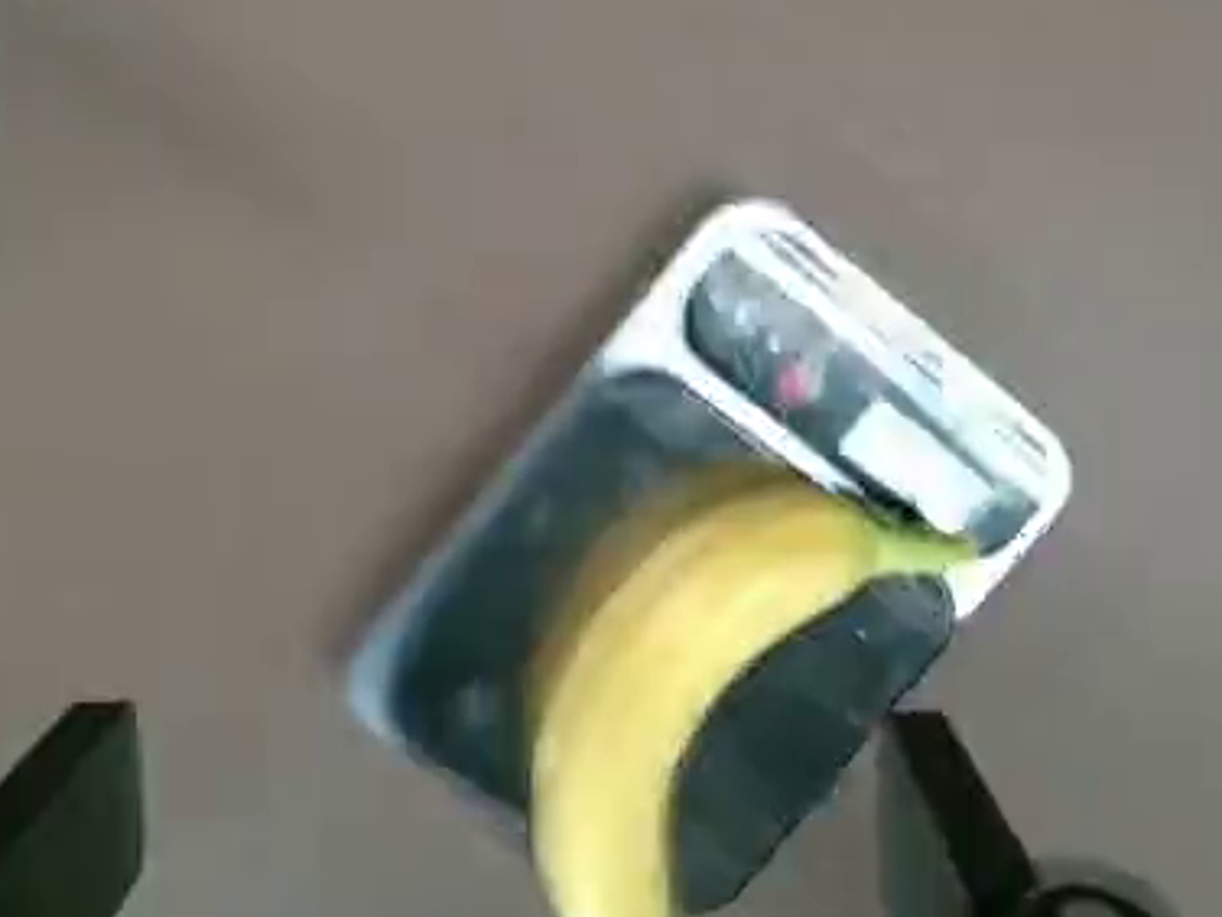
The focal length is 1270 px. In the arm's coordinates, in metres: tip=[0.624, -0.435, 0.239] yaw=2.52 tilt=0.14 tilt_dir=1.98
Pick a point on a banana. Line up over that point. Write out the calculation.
Banana: pixel (719, 567)
Going straight down, the gripper lands at: (473, 328)
Error right in the picture: about 0.063 m
Error up in the picture: about -0.054 m
Picture right, in the arm's axes = (cos(yaw), sin(yaw)) = (cos(2.52), sin(2.52)) = (-0.813, 0.582)
Picture up, in the arm's axes = (-sin(yaw), cos(yaw)) = (-0.582, -0.813)
Move = error right * picture right + error up * picture up = 0.063 * (-0.813, 0.582) + (-0.054) * (-0.582, -0.813) = (-0.020, 0.081) m
Goal = tip + move = (0.624, -0.435) + (-0.020, 0.081) = (0.604, -0.354) m
Distance to move = sqrt((-0.020)^2 + 0.081^2) = 0.083 m
Lined up to begin with (within 0.02 m)? 0.083 >= 0.02, so no
